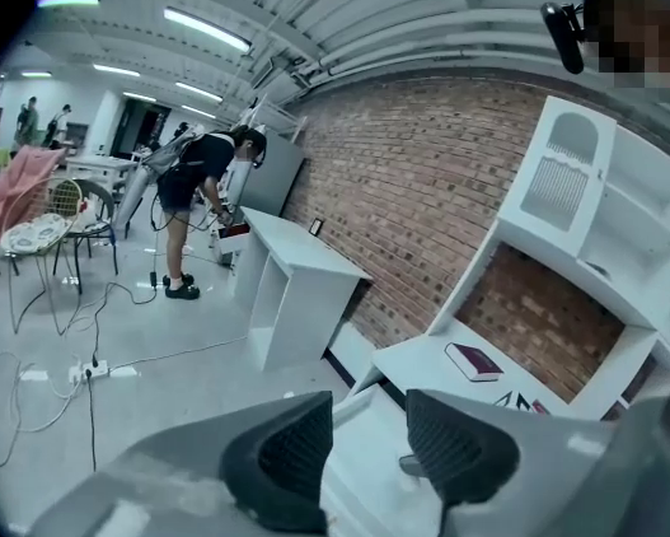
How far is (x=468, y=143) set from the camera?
0.860 meters

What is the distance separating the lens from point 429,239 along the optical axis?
0.986 meters

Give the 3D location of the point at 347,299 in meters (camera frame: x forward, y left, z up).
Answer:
(1.175, -0.077, -0.193)

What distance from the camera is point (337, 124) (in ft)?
5.902

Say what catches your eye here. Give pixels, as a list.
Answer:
- drawer [368,536]

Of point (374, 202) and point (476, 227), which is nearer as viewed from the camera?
point (476, 227)

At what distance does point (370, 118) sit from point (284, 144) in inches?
35.37

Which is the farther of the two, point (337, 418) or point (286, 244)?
point (286, 244)

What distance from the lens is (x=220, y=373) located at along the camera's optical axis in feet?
2.959

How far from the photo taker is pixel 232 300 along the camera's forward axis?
5.066 feet

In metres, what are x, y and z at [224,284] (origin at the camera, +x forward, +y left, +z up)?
(1.711, 1.039, -0.129)

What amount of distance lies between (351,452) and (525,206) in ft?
2.899

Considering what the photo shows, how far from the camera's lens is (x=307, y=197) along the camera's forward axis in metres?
1.941

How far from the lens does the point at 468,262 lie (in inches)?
32.10

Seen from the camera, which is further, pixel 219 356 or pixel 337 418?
pixel 219 356

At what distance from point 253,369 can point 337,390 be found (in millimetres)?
539

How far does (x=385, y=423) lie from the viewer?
424 mm

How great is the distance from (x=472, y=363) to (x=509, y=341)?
0.375m
